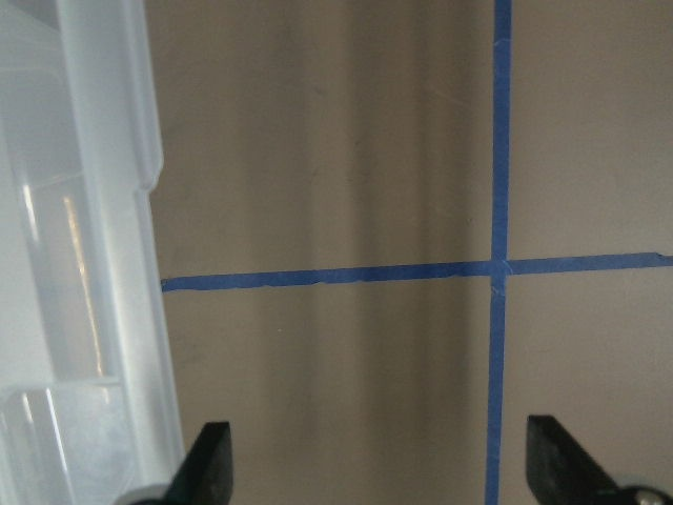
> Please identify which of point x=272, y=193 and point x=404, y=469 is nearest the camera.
point x=272, y=193
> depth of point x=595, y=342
328 millimetres
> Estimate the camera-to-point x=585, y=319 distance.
323 millimetres
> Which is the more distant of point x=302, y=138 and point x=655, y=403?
point x=655, y=403
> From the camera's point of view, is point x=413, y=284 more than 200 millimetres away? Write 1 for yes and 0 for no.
1
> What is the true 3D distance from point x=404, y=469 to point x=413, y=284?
141 millimetres
